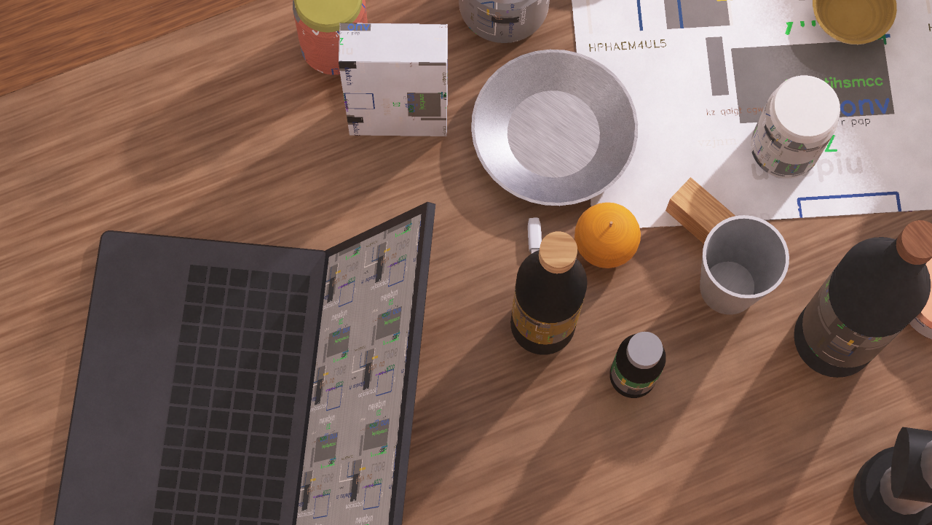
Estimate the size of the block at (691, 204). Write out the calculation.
Real size ≈ 4.7 cm
Edge pixels: (676, 192), (715, 225)
Size in the image = √((715 - 676)² + (225 - 192)²) = 51 px
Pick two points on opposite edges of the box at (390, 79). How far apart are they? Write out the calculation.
Real size ≈ 9.2 cm
Edge pixels: (341, 79), (446, 79)
Size in the image = 446 - 341 = 105 px
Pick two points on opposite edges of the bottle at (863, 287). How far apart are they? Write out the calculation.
Real size ≈ 7.4 cm
Edge pixels: (839, 263), (903, 328)
Size in the image = √((903 - 839)² + (328 - 263)²) = 91 px
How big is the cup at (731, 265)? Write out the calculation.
Real size ≈ 8.8 cm
Edge pixels: (700, 288), (779, 233)
Size in the image = √((779 - 700)² + (288 - 233)²) = 96 px
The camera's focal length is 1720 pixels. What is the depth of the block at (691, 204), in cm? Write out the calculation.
Depth = focal length × real size / size in the image = 1720 × 4.7 / 51 = 158.5 cm
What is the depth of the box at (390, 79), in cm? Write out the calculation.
Depth = focal length × real size / size in the image = 1720 × 9.2 / 105 = 150.7 cm
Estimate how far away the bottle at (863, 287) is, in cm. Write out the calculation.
Depth = focal length × real size / size in the image = 1720 × 7.4 / 91 = 139.9 cm
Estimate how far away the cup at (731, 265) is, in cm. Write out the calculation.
Depth = focal length × real size / size in the image = 1720 × 8.8 / 96 = 157.7 cm
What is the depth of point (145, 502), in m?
1.52
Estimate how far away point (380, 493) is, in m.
1.38
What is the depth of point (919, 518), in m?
1.50
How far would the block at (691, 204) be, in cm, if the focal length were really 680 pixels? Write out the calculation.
Depth = focal length × real size / size in the image = 680 × 4.7 / 51 = 62.7 cm
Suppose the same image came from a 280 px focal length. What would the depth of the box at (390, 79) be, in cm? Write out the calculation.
Depth = focal length × real size / size in the image = 280 × 9.2 / 105 = 24.5 cm
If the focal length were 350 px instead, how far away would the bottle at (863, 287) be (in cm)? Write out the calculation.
Depth = focal length × real size / size in the image = 350 × 7.4 / 91 = 28.5 cm
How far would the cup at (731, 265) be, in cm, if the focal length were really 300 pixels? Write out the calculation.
Depth = focal length × real size / size in the image = 300 × 8.8 / 96 = 27.5 cm
